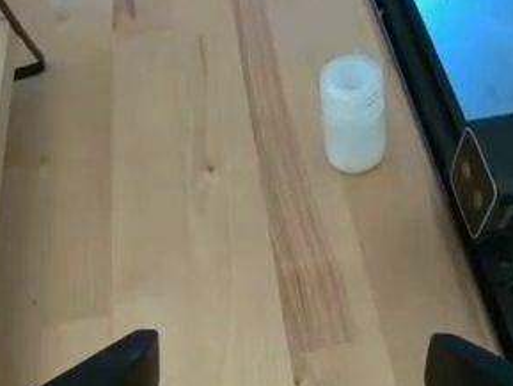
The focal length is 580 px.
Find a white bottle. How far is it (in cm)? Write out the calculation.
Position in the image: (354, 125)
Endpoints: (349, 55), (358, 172)
Size in the image = sqrt((358 - 349)^2 + (172 - 55)^2) = 117 px
Physical size: about 6.5 cm
Distance = focal length * physical size / size in the image = 580 * 6.5 / 117 = 32.2 cm
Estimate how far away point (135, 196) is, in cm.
35.7
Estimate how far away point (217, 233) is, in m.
0.332
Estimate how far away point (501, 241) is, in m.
0.271
